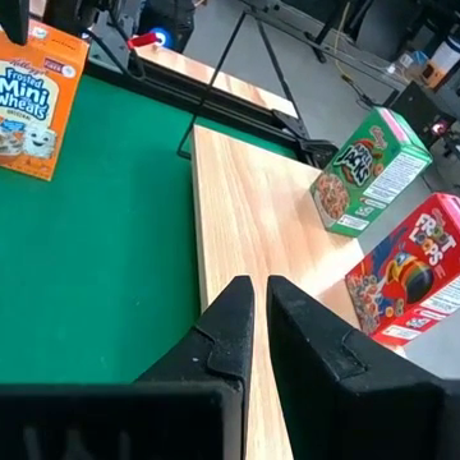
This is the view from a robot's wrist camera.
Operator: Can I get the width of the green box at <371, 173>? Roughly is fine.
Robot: approximately 8 cm
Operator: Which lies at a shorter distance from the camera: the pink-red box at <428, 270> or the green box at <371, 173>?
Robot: the pink-red box
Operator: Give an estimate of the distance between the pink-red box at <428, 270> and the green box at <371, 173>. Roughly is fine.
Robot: approximately 12 cm
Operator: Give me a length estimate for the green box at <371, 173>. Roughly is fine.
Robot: approximately 13 cm
